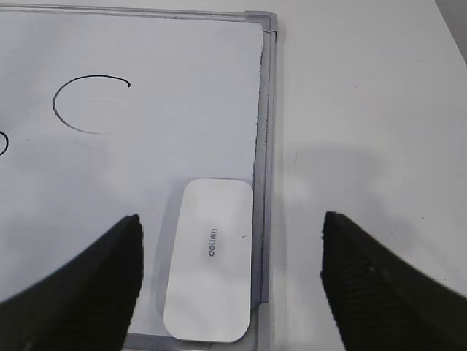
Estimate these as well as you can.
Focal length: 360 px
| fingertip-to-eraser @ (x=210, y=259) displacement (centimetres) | left: 1.4, down: 10.6, forward: 11.8 |
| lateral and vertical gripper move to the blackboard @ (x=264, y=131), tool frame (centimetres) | right: 4.1, down: 5.9 |
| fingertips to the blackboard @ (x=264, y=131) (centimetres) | 28.1 |
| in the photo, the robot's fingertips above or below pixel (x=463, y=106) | below |
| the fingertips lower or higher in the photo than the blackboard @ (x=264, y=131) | lower |
